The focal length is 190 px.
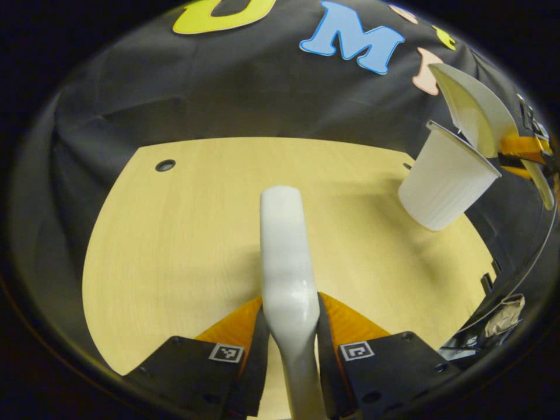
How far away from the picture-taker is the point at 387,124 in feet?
1.76

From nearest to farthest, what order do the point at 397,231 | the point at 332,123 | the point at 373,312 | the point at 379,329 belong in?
the point at 379,329 < the point at 373,312 < the point at 397,231 < the point at 332,123

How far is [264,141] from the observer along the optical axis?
0.50 meters

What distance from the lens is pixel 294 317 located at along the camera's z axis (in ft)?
0.33

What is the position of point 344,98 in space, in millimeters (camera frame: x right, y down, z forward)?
(190, -385, 449)

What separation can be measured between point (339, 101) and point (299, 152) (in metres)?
0.23

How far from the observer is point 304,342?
0.09 m

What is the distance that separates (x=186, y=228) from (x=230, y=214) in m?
0.08

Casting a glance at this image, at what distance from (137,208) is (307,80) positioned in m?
0.53

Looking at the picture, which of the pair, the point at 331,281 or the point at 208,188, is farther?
the point at 208,188

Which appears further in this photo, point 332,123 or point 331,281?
point 332,123

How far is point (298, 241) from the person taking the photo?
0.13m

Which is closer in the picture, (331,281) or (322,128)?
(331,281)

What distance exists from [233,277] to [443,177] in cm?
44.0

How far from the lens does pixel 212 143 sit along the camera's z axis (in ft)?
1.52

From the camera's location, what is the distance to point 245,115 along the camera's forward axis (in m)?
0.45

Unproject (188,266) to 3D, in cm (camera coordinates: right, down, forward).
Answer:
(-13.2, 9.1, 23.3)

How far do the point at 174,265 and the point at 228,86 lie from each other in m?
0.47

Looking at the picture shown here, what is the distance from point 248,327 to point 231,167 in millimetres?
373

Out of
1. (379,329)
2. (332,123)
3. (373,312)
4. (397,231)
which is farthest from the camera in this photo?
(332,123)

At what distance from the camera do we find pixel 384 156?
57.9 cm

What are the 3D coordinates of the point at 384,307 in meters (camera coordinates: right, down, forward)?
(0.160, 0.173, 0.219)

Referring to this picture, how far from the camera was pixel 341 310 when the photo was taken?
0.351 ft
